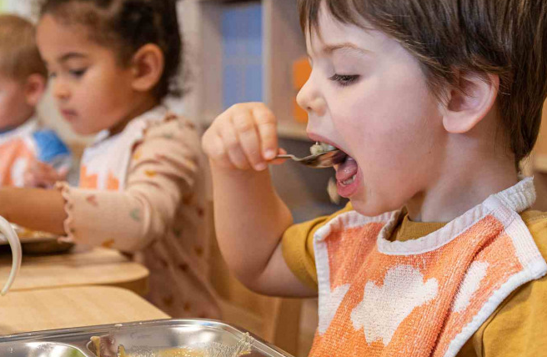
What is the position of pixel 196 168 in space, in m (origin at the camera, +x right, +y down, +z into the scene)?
(-0.13, -0.02, 1.53)

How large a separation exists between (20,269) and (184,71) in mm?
1190

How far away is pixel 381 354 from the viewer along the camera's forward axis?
0.80 m

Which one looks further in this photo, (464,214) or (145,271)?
(145,271)

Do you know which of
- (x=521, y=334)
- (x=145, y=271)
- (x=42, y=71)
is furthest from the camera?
(x=42, y=71)

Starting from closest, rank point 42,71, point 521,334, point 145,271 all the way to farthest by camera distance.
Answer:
point 521,334 < point 145,271 < point 42,71

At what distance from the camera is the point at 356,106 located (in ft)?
2.58

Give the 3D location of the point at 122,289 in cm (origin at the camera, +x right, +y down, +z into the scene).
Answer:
(-17, 13, 104)

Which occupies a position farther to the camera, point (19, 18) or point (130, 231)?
point (19, 18)

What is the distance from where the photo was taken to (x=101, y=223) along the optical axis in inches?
48.5

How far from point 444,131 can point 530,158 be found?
0.93 meters

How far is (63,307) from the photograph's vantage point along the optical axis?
930mm

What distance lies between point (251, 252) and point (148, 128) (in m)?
0.57

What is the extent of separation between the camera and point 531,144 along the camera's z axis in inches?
33.6

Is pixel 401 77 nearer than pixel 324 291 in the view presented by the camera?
Yes

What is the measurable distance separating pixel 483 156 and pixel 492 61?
9 centimetres

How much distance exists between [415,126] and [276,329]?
0.54m

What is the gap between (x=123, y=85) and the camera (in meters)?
1.65

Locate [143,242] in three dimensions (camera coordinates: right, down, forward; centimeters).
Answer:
(-19, 9, 130)

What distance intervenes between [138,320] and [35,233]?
18.7 inches

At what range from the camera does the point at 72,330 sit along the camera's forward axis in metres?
0.74

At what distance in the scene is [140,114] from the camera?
1693 mm

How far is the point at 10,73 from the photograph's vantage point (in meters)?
2.25
